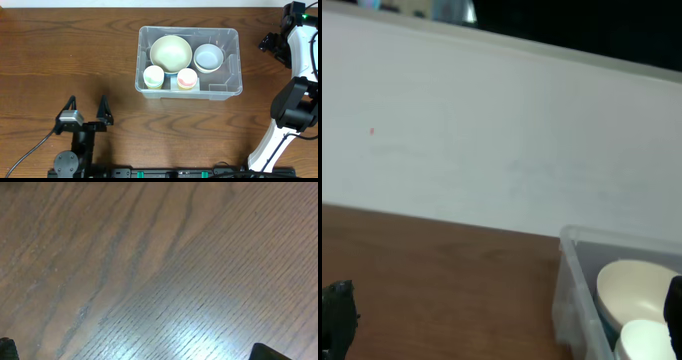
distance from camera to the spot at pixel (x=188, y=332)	9 inches
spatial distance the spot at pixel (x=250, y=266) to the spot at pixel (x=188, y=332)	3 inches
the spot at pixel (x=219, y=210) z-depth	8 inches
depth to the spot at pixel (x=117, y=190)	7 inches
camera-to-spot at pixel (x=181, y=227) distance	8 inches
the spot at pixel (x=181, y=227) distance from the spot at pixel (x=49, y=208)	4 inches
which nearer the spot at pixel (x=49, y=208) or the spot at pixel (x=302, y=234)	the spot at pixel (x=49, y=208)
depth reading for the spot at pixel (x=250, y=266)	9 inches
